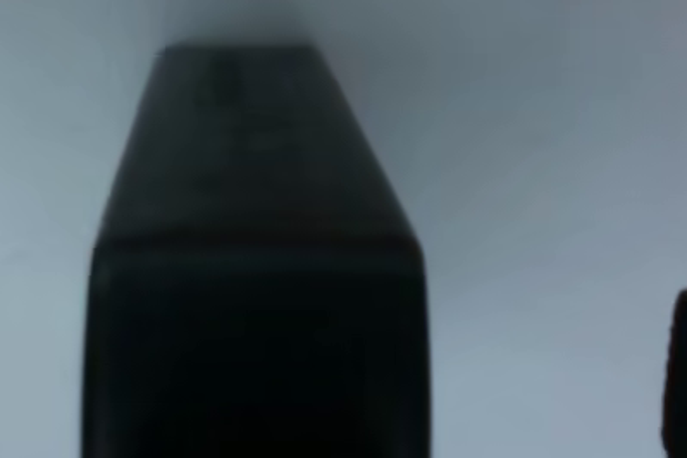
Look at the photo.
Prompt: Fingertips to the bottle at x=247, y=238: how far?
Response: About 0.024 m.

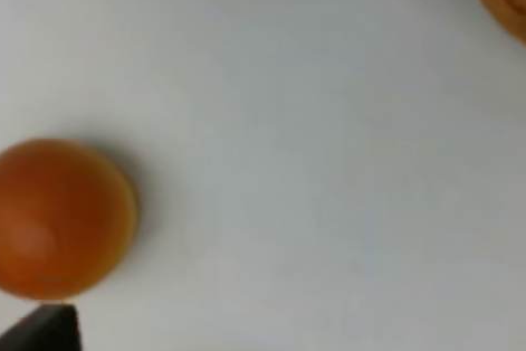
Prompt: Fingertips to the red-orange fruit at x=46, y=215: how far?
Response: About 0.148 m.

